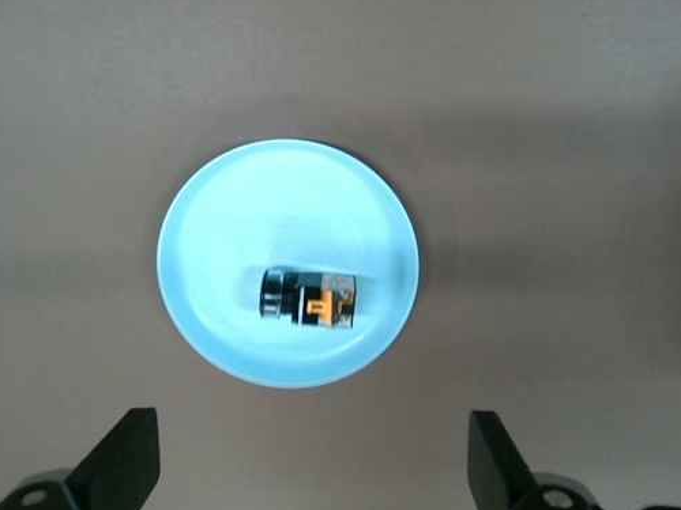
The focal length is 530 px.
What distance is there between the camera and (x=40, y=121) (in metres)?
0.363

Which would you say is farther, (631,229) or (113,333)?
(113,333)

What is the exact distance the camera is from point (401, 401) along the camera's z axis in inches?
16.86

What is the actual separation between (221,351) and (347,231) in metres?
0.134

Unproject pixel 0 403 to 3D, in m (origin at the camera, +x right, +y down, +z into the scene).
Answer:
(-0.274, 0.120, 0.429)

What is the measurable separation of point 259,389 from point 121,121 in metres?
0.227

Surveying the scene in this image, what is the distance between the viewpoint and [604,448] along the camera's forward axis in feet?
1.448

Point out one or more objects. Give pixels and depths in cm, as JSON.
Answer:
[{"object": "switch", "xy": [311, 298], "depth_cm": 36.3}, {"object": "plate", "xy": [219, 207], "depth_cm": 37.6}]

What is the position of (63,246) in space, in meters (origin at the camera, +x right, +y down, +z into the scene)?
(-0.205, -0.006, 0.391)

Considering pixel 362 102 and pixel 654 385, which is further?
pixel 654 385

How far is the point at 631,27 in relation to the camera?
34.4cm

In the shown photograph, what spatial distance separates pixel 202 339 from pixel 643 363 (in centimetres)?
34.7

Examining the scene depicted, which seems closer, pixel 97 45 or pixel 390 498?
pixel 97 45

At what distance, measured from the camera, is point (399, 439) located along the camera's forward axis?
439 mm

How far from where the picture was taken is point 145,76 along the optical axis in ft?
1.163

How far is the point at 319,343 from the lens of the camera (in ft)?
1.337

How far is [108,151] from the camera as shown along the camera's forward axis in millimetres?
370

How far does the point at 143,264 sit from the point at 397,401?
8.85 inches
